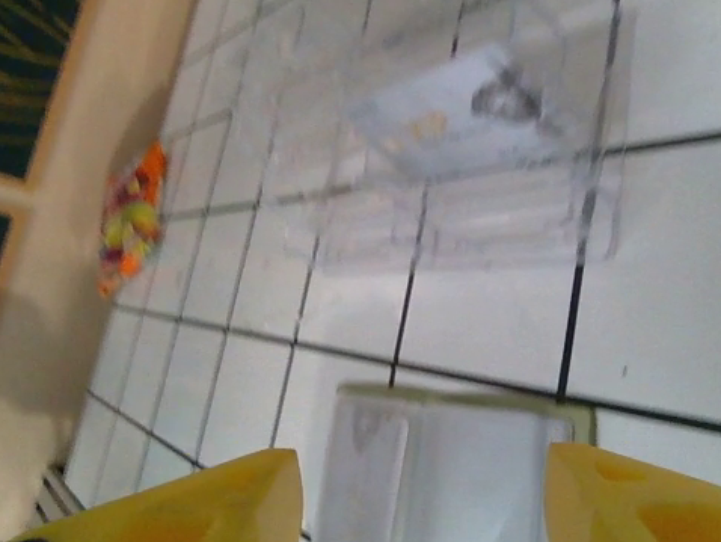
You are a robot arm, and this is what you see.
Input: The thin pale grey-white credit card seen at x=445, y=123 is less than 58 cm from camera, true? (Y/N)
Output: Y
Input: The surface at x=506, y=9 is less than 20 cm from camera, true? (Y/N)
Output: N
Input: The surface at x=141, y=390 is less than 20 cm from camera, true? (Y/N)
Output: N
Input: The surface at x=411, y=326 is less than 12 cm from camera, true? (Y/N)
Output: N
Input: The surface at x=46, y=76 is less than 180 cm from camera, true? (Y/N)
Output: Y
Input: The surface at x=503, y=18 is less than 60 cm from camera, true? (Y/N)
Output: Y
